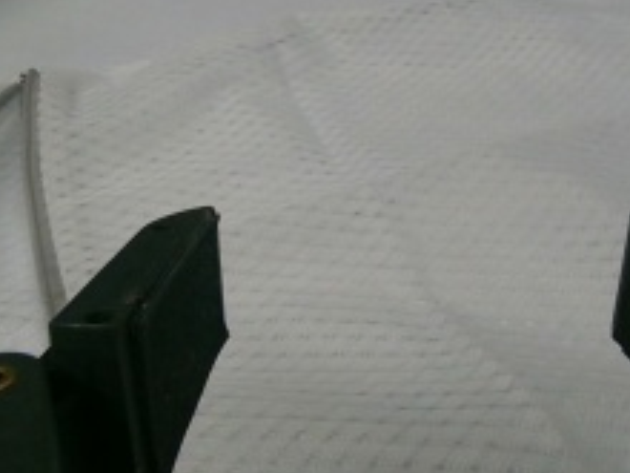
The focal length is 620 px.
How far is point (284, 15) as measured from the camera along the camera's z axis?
330mm

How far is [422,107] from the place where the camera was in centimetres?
26.0

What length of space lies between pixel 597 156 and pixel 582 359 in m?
0.09

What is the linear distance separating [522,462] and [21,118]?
231 millimetres

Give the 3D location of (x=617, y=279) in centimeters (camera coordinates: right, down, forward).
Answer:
(9.5, 1.4, 18.9)

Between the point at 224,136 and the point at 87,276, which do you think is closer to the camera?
the point at 87,276

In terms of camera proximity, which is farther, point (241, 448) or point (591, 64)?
point (591, 64)

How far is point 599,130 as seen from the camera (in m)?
0.24

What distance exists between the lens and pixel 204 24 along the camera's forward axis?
33.0cm

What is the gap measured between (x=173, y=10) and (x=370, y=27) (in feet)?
0.37

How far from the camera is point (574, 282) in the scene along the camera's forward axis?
0.623 ft

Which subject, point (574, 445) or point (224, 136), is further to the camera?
point (224, 136)

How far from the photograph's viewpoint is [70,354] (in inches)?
2.81

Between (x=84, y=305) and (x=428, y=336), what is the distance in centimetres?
12.3

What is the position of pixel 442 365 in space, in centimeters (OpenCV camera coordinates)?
(3.6, 3.6, 17.2)

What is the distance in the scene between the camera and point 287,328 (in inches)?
7.36

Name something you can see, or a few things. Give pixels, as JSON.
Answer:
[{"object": "mesh", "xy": [448, 153]}]

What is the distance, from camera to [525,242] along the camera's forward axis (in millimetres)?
203
